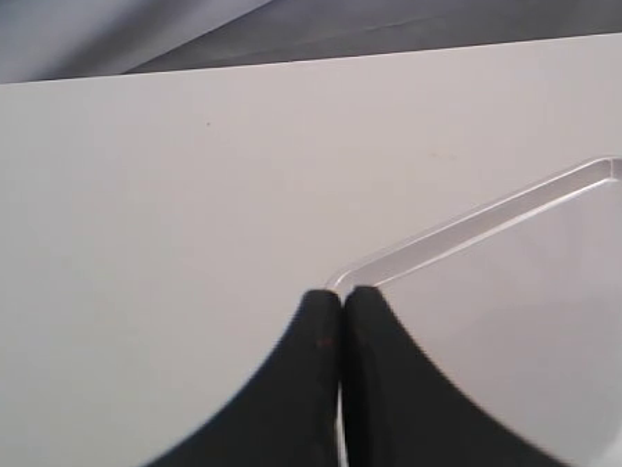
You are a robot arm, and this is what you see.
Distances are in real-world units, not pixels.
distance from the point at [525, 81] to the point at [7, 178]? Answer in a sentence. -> From the point at [525, 81] to the point at [7, 178] it is 17.7 in.
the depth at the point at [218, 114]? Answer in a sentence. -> In camera coordinates, the point at [218, 114] has a depth of 23.8 in.
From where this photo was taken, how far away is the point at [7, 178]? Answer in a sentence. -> The estimated depth of the point at [7, 178] from the camera is 21.2 in.
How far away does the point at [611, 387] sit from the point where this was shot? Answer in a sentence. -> The point at [611, 387] appears at a camera distance of 13.2 in.
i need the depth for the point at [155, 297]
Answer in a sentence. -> The camera is separated from the point at [155, 297] by 16.3 in.
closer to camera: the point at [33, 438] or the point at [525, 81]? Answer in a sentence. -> For the point at [33, 438] versus the point at [525, 81], closer to the camera is the point at [33, 438].
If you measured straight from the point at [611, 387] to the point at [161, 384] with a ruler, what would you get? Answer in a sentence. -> The point at [611, 387] and the point at [161, 384] sit about 8.8 in from each other.
